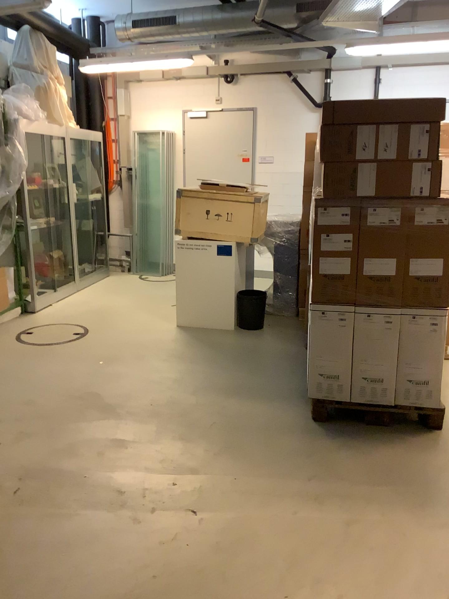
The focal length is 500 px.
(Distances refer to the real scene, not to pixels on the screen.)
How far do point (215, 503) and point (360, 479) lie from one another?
2.48 feet

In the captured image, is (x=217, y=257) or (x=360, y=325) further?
(x=217, y=257)

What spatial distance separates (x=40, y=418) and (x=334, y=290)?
1.99 meters

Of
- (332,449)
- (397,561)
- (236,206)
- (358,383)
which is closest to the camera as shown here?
(397,561)

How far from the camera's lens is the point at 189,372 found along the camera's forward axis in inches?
152

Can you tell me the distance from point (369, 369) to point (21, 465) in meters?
2.05

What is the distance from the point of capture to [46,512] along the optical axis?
230 cm

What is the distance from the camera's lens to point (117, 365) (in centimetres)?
399

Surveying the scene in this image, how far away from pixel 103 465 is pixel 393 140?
235cm

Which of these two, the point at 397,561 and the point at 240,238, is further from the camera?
the point at 240,238

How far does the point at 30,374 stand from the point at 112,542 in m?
2.00

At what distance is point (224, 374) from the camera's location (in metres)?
3.83

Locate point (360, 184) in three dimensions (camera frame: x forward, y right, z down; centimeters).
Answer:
(282, 77, -61)

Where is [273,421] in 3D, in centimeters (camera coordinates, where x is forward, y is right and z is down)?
(313, 31, 81)

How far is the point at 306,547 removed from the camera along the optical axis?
2098 mm

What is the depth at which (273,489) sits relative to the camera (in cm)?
246

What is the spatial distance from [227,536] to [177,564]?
25 centimetres

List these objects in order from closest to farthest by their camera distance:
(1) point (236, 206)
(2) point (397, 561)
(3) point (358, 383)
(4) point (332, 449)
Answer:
1. (2) point (397, 561)
2. (4) point (332, 449)
3. (3) point (358, 383)
4. (1) point (236, 206)

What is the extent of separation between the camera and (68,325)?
4918 mm

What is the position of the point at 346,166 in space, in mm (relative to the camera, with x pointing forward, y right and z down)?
(2803, 690, -713)

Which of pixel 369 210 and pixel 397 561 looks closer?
pixel 397 561

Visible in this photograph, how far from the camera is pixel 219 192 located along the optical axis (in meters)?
4.78

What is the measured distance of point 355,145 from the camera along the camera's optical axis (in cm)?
277
